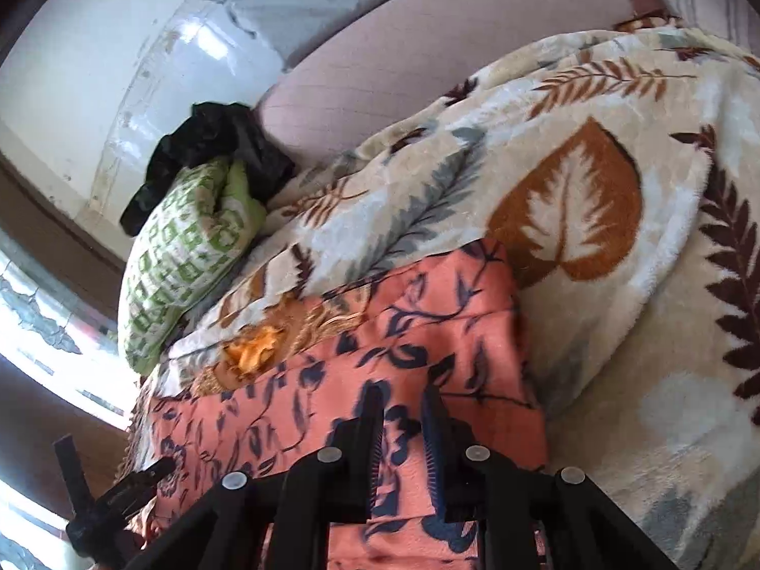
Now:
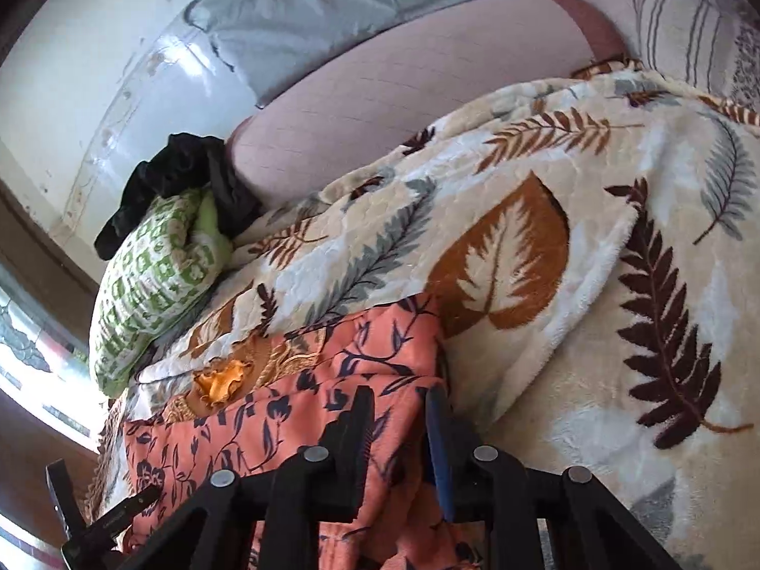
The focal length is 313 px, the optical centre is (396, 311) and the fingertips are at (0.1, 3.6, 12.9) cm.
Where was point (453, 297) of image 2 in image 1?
[519, 246]
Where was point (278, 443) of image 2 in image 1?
[309, 417]
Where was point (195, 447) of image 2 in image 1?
[221, 423]
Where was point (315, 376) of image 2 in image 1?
[358, 339]
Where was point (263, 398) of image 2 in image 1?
[296, 366]
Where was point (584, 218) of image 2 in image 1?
[655, 164]
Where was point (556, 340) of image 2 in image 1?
[647, 293]
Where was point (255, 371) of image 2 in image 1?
[290, 337]
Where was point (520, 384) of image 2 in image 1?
[609, 346]
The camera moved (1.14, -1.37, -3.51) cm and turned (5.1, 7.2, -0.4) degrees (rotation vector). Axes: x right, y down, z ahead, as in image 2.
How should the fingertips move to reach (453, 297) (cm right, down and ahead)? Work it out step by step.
Same point in image 1: (519, 246)
Lens distortion: too large to triangulate
Depth ≈ 23.6 cm
Right of the camera = (x − centre x) × depth / focal length = (453 − 396) × 23.6 / 313 = 4.3 cm
Down from the camera = (y − centre y) × depth / focal length = (297 − 311) × 23.6 / 313 = -1.1 cm
From the fingertips = (right, down, depth) − fingertips = (4.3, -1.1, 23.6) − (0.1, 3.6, 12.9) = (4.2, -4.7, 10.7) cm
Would closing now pinch that exact spot? no
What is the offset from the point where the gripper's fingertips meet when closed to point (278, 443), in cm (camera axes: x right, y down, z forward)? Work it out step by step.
Same point in image 1: (309, 417)
Lens distortion: too large to triangulate
Depth ≈ 20.4 cm
Right of the camera ≈ -8.7 cm
Down from the camera ≈ 9.7 cm
From the fingertips = (right, down, depth) − fingertips = (-8.7, 9.7, 20.4) − (0.1, 3.6, 12.9) = (-8.8, 6.1, 7.5) cm
Would closing now pinch that exact spot? no
